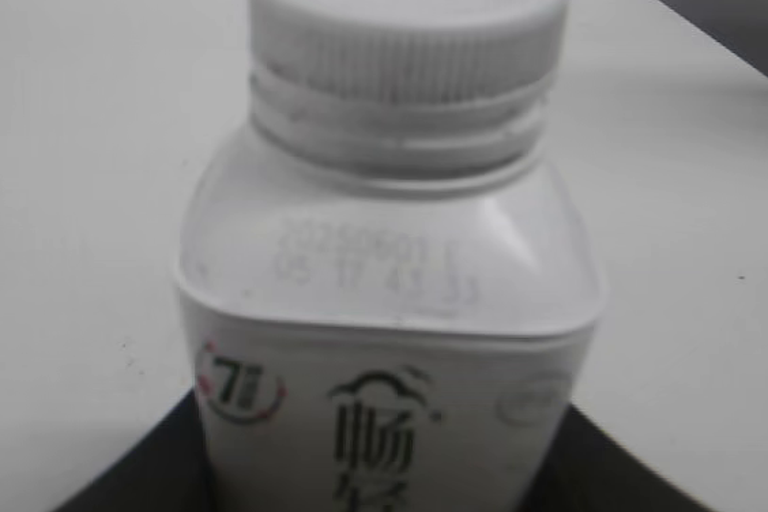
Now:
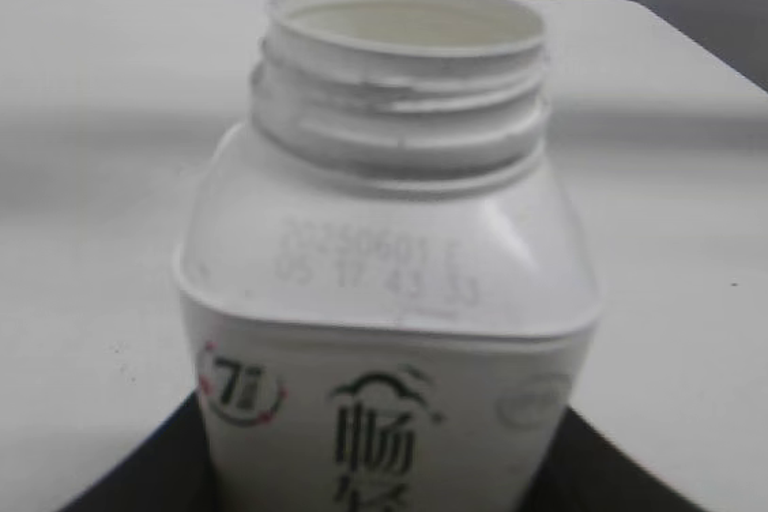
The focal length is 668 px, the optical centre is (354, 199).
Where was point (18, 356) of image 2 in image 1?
[25, 352]
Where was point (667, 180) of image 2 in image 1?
[673, 172]
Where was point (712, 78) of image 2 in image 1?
[719, 68]
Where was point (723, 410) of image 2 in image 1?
[728, 405]
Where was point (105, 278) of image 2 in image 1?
[110, 273]
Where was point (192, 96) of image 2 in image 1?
[196, 89]
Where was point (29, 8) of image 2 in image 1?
[32, 1]
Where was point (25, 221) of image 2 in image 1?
[30, 216]
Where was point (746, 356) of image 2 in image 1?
[752, 350]
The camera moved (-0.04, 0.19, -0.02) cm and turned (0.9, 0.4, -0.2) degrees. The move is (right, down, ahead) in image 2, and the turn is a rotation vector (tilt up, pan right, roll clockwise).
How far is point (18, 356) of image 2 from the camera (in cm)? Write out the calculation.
In image 1: (25, 352)
Lens distortion: small
Without the rotation = (25, 352) rotated by (-0.9, -0.4, 0.2) degrees = (17, 362)
Shift in y = 362 - 356 = 6 px, too small to triangulate
Estimated depth ~ 19.6 cm
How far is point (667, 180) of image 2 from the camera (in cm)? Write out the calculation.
In image 1: (673, 172)
Lens distortion: small
Without the rotation = (673, 172) rotated by (-0.9, -0.4, 0.2) degrees = (667, 184)
Shift in y = 184 - 180 = 4 px, too small to triangulate
Estimated depth ~ 30.2 cm
